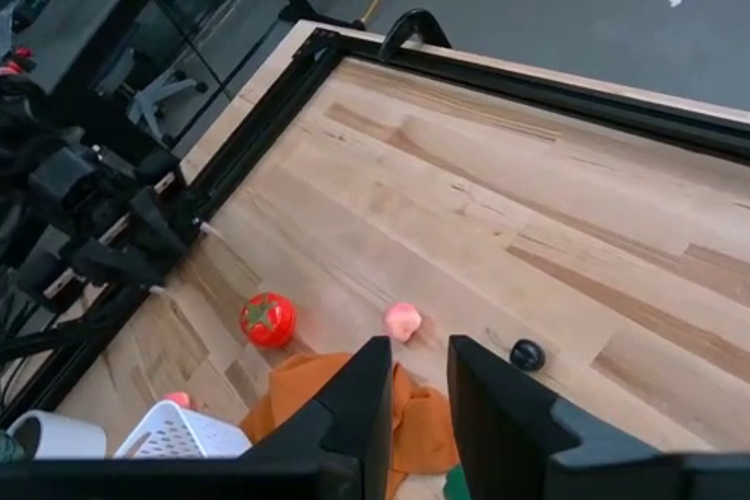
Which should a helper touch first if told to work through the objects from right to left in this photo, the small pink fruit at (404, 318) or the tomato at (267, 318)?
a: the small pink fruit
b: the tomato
a
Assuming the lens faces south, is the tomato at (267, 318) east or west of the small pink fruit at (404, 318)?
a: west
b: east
b
